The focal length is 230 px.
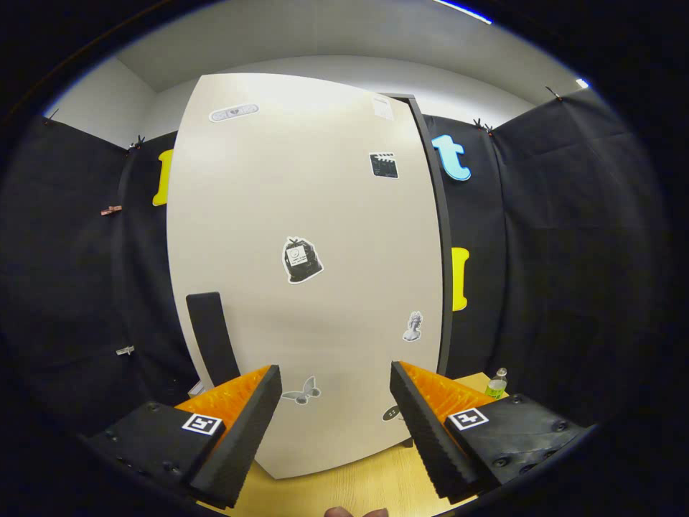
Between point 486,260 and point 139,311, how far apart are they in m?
1.48

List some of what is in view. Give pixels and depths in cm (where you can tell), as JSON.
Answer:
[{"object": "oblong sticker", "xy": [233, 111]}, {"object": "dark bag-shaped sticker", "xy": [301, 260]}, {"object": "dark handle", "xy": [212, 337]}, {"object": "small bust sticker", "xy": [413, 326]}, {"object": "clapperboard sticker", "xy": [384, 164], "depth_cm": 29.9}, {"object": "small bottle", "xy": [496, 384], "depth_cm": 46.5}]

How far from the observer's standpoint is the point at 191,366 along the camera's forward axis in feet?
2.35

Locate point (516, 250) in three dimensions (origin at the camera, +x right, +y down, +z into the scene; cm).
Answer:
(77.7, -5.2, 85.8)

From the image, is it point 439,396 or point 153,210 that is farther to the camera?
point 153,210

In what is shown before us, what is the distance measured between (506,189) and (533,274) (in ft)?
1.53

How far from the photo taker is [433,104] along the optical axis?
885mm

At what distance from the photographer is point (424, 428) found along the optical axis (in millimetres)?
73

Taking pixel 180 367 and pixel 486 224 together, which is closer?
pixel 180 367

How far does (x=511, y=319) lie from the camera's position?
0.86 metres

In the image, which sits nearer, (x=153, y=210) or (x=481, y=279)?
(x=153, y=210)

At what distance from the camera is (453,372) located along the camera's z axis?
35.88 inches

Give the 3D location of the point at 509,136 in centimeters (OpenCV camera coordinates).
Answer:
(80.2, -68.2, 76.6)

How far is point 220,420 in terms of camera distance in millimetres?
63

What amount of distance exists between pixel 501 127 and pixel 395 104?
97.1cm

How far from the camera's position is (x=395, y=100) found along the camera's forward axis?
31.9 cm

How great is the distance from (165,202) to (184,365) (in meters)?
0.76

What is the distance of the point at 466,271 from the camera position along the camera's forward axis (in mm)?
901
